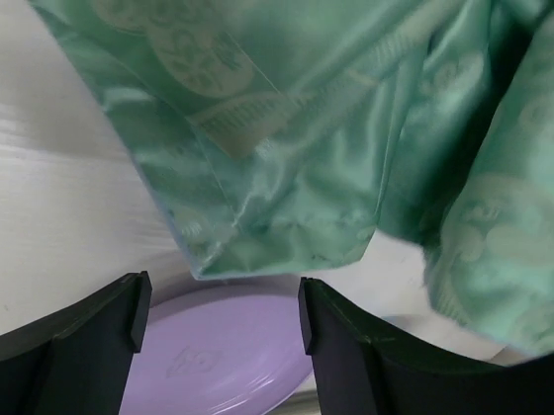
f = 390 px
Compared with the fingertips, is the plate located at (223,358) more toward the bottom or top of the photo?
The plate located at (223,358) is closer to the bottom edge than the fingertips.

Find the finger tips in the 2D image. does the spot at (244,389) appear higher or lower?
The spot at (244,389) is lower in the 2D image.

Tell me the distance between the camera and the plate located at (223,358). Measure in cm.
Looks like 30.8 cm.

